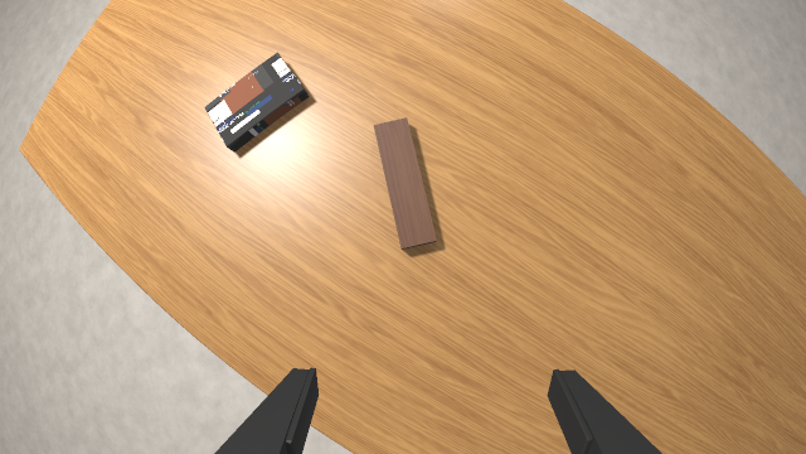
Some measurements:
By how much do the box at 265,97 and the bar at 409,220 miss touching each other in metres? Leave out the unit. 0.086
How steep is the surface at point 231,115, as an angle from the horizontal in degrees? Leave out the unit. 0
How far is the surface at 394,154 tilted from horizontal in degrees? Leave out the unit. 0
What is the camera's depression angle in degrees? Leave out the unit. 83
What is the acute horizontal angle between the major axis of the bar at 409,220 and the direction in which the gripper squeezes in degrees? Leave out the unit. 76
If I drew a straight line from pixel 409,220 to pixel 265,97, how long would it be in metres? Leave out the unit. 0.205
